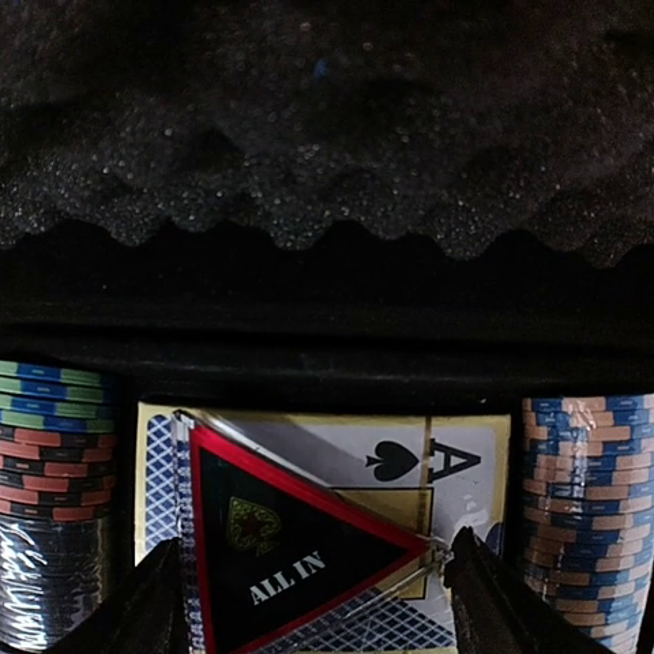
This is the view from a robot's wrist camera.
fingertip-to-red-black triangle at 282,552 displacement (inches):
left by 0.3, up by 0.1, forward by 0.1
